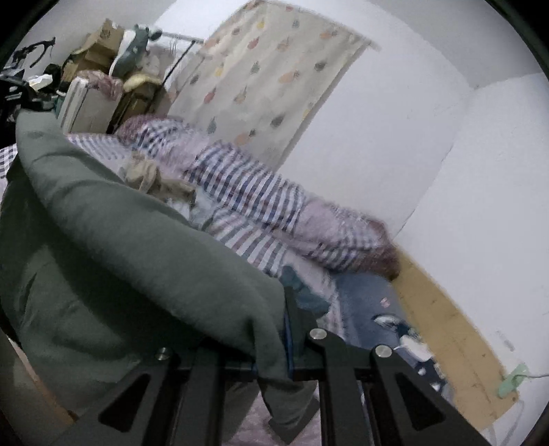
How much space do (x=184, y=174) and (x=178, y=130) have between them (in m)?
0.372

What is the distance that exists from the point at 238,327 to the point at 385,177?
1.630 metres

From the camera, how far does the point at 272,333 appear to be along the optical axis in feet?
0.238

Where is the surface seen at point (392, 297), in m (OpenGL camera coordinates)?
(0.598, -0.365, -0.907)

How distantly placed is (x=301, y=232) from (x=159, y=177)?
0.718m

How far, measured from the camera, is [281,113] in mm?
1419

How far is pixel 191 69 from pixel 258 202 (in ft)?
4.665

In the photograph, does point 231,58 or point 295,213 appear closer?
point 295,213

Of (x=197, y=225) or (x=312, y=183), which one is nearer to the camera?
(x=197, y=225)

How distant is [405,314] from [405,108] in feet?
4.820

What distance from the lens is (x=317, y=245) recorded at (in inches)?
43.25

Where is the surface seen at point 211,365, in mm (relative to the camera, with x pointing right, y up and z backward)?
(-21, -48, -58)

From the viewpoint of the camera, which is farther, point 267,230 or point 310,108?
point 310,108

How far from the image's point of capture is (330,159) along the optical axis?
1.445 metres

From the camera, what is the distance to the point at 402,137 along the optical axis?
1.323 meters

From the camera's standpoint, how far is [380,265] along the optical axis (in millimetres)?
1095

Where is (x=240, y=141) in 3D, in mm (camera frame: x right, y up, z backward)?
(-248, 611, -1504)

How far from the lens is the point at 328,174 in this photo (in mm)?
1469

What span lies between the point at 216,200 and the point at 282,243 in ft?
1.349

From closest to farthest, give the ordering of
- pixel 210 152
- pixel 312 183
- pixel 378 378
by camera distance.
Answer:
pixel 378 378 → pixel 210 152 → pixel 312 183

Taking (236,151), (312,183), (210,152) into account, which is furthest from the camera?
(312,183)

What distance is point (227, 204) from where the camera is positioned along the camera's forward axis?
108.8cm

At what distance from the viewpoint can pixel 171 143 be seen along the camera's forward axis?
1047 mm
